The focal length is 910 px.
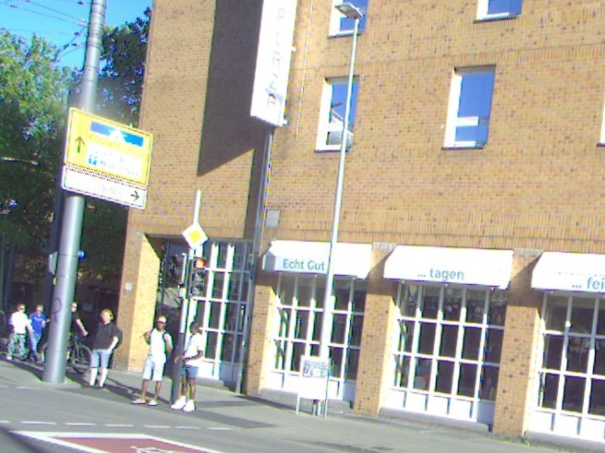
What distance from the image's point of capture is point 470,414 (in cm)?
1950

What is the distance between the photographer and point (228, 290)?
25530 millimetres

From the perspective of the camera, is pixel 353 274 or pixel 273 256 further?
pixel 273 256

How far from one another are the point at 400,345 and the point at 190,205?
801cm

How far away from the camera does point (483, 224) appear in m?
19.8

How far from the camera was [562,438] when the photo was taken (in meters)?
17.7

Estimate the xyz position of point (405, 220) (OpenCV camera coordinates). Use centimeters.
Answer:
(237, -17, 2133)

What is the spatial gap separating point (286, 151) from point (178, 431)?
10232 millimetres

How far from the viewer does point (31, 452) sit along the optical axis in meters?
11.1

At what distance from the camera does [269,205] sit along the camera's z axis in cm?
2435

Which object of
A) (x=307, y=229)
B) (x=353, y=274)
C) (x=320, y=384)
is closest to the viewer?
(x=320, y=384)

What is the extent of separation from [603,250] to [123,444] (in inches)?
394

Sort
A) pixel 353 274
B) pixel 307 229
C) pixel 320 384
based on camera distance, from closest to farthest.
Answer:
pixel 320 384 < pixel 353 274 < pixel 307 229

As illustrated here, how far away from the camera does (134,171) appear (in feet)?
78.4

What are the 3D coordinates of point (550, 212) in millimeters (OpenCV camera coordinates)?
(5160, -346, 18790)

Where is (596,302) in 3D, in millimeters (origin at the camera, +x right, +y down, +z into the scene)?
(5937, 1401, 17898)

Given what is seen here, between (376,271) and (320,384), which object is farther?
(376,271)

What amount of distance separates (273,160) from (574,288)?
9528mm

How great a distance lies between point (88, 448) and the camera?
12.0m

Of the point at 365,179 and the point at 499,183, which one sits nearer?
the point at 499,183

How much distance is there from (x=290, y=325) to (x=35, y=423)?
1047cm

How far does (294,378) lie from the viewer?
23168mm

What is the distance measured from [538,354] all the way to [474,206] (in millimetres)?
3551
